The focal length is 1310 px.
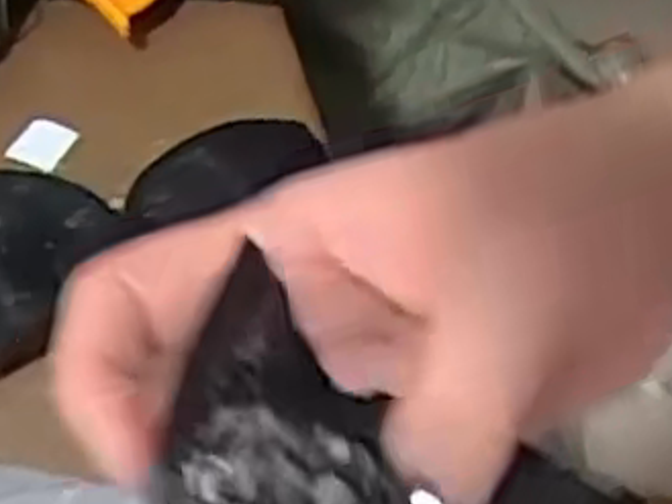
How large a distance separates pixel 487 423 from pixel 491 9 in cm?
101.9

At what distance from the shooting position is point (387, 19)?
3.961 ft

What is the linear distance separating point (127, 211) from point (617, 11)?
1327 mm

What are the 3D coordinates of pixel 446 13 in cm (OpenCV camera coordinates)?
(9.7, -21.7, 121.4)

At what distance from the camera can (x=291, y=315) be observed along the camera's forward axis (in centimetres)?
25.1

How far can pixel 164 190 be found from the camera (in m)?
0.470

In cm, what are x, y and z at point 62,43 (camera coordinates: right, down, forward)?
(-11.3, -8.6, 53.6)

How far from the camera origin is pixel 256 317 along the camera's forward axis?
237 millimetres

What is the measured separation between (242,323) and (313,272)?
0.024 meters

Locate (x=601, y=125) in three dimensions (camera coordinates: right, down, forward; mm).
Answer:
(54, -26, 282)

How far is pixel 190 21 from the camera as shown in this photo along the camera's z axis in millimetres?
544

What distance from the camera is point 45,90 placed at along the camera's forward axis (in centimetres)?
51.2

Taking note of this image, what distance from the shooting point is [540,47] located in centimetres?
122.9

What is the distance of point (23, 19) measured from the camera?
53.3 cm

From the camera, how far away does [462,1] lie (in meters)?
1.214
